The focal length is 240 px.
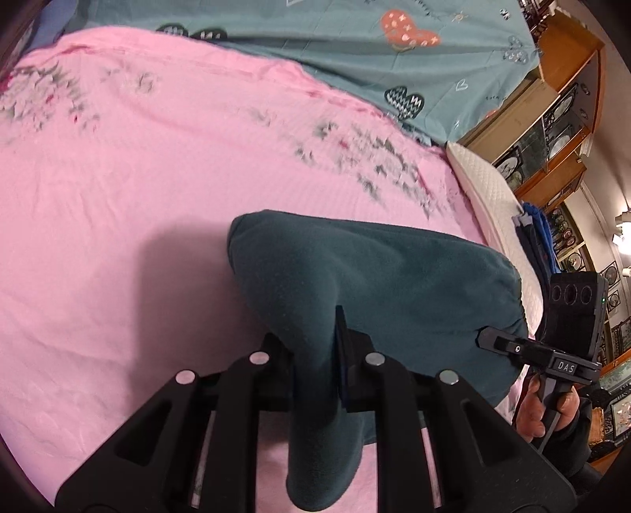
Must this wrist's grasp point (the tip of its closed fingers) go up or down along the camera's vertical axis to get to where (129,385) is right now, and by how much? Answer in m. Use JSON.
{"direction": "down", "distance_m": 0.044}

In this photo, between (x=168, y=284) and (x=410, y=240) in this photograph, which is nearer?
(x=168, y=284)

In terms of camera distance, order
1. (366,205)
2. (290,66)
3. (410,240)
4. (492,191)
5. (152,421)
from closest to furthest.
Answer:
(152,421)
(410,240)
(366,205)
(290,66)
(492,191)

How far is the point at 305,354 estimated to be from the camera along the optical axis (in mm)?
85

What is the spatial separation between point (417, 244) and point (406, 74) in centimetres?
56.7

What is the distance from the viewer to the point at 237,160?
0.740 ft

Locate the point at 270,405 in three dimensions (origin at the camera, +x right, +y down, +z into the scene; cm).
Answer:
(-1.4, 4.9, 6.5)

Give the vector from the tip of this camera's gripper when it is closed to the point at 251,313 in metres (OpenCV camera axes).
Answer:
(-0.045, 0.009, 0.032)

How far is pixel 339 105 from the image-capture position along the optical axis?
0.427 metres

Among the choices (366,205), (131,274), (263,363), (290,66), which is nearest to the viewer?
(263,363)

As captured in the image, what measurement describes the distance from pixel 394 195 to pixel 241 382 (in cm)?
36.7

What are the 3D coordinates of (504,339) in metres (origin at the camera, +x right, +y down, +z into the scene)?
(0.152, 0.071, 0.141)

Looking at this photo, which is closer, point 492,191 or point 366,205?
point 366,205

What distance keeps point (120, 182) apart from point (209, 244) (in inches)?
3.84

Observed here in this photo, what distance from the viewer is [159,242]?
0.486 feet

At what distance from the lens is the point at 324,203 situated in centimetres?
26.3

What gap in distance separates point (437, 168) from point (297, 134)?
548 mm

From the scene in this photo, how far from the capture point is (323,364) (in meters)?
0.085

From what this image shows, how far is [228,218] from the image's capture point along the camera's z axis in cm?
18.9

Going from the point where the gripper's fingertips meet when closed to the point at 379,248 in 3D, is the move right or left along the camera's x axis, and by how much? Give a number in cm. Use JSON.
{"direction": "right", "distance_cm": 4.4}

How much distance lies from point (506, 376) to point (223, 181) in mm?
319

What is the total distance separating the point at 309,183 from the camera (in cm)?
26.7

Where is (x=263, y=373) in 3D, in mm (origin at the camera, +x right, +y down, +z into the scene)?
(-17, 40, 71)

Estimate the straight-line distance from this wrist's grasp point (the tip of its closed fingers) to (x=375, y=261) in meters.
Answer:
0.056

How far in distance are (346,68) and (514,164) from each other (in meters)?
1.428

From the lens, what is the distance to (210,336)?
14.0cm
